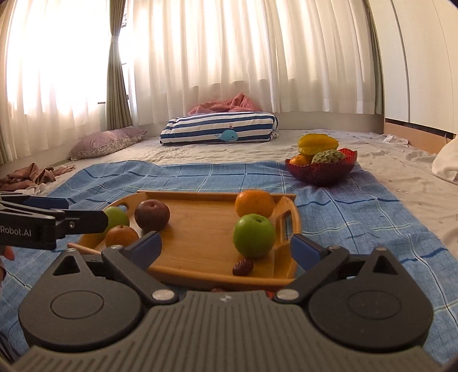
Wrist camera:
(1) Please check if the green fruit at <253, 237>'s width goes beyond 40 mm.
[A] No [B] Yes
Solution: B
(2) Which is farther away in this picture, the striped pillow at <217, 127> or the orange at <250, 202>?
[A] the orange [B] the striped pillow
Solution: B
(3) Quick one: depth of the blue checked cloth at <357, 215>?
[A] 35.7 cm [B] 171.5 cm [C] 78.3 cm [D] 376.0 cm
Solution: A
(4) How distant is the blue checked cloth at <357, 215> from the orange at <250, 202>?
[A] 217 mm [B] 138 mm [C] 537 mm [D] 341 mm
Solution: A
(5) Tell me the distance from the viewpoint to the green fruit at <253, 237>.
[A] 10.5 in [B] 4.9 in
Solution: A
